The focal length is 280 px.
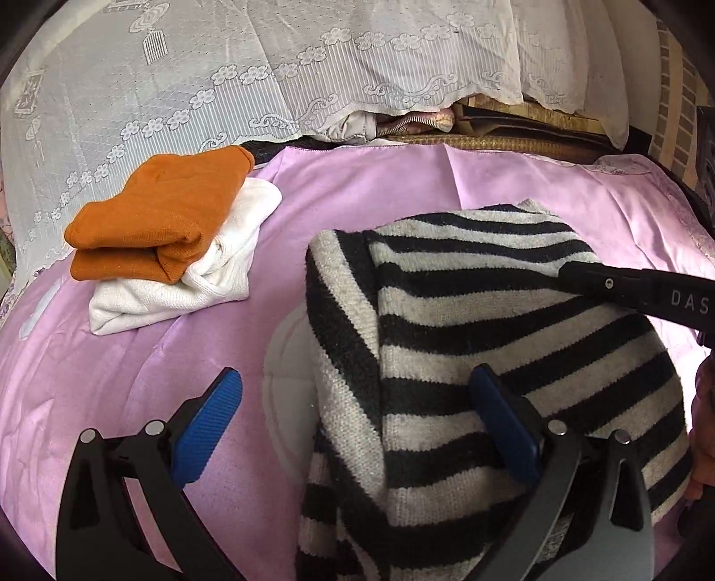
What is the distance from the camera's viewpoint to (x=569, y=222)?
0.763 ft

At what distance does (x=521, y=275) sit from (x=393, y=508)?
0.410ft

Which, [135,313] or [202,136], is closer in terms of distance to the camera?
[135,313]

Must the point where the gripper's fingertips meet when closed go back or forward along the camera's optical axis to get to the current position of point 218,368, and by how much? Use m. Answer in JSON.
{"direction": "forward", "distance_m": 0.025}

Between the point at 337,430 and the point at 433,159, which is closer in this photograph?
the point at 337,430

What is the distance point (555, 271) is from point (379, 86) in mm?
448

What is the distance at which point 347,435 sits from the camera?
0.250 ft

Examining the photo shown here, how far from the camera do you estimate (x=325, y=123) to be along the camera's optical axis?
0.440 metres

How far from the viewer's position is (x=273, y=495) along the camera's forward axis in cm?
9.7

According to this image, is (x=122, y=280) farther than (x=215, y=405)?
Yes

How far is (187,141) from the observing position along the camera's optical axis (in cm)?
40.8

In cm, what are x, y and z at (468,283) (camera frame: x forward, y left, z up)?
(12.5, -5.4, 0.5)

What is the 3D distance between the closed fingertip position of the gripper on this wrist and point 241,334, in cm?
9.1

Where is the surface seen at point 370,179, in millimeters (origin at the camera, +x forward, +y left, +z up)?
(316, -17, 139)

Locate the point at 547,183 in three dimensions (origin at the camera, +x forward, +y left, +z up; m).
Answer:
(0.276, -0.250, 0.144)

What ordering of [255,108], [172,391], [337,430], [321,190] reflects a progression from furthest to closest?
[255,108], [321,190], [172,391], [337,430]

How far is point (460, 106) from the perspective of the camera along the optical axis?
1.442 ft

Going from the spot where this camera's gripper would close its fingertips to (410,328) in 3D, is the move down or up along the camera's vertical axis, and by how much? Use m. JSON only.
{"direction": "up", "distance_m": 0.021}

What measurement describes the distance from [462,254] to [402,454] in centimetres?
10.5

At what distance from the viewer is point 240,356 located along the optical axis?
16.2 centimetres

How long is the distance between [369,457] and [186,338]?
168mm

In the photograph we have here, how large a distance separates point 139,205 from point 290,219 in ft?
0.518

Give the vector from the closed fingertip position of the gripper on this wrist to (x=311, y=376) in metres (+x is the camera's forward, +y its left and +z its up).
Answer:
(0.015, 0.024, -0.011)

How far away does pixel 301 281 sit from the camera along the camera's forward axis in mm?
209

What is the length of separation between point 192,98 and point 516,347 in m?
0.614

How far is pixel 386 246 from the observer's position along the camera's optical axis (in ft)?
0.440

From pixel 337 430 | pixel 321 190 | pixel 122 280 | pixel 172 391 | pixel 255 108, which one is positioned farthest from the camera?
pixel 255 108
